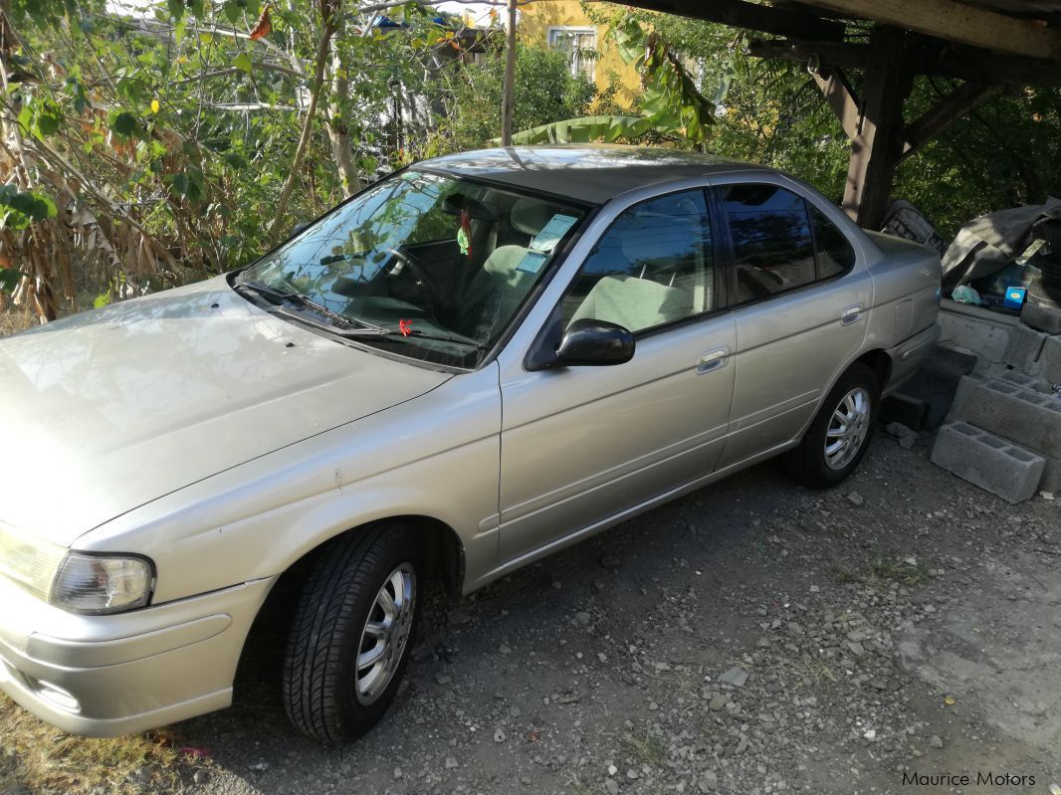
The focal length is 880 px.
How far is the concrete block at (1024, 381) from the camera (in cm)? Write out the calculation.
Edge pixels: (996, 375), (1060, 390)
Actual size ≈ 40.9 cm
Size in pixels = √((1060 − 996)² + (390 − 375)²) = 66 px
Depth = focal length × actual size ÷ size in pixels = 880 × 40.9 ÷ 66 = 545.3 cm
